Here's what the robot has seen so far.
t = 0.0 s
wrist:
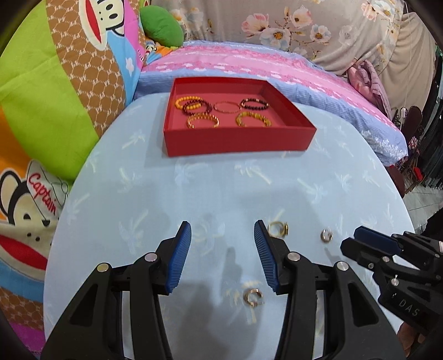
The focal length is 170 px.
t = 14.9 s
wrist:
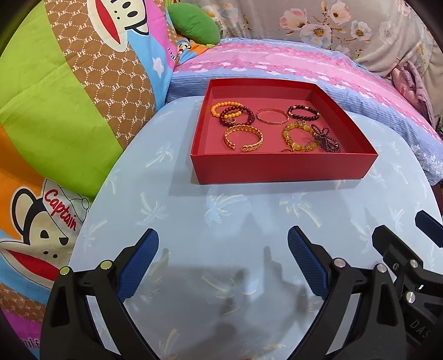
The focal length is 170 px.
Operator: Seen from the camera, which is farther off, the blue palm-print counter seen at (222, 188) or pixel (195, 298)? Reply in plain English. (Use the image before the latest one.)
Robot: Of the blue palm-print counter seen at (222, 188) and pixel (195, 298), the one farther from the camera is the blue palm-print counter seen at (222, 188).
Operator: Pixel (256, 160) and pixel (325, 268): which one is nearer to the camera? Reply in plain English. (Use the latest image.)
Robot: Comparing how far pixel (256, 160) and pixel (325, 268) are from the camera, the nearer is pixel (325, 268).
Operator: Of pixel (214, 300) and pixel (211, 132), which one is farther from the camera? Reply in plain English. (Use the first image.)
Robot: From the camera's viewpoint, the farther of pixel (211, 132) and pixel (214, 300) is pixel (211, 132).
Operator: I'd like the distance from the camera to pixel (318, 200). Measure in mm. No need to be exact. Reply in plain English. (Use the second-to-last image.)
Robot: The range from the camera to pixel (318, 200) is 215 millimetres.
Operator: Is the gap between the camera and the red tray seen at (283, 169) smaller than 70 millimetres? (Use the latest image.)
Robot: No.
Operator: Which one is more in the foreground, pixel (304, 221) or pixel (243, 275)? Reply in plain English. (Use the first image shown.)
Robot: Looking at pixel (304, 221) and pixel (243, 275), the camera sits closer to pixel (243, 275).
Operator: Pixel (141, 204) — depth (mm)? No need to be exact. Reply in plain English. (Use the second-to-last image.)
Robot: Along the camera's viewing axis, pixel (141, 204) is 191 millimetres out.
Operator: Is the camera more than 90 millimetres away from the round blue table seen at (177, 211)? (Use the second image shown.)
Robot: Yes.
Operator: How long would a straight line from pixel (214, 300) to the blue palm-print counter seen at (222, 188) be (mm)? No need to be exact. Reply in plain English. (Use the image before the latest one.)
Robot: distance from pixel (214, 300) to the blue palm-print counter seen at (222, 188) is roughly 134 millimetres
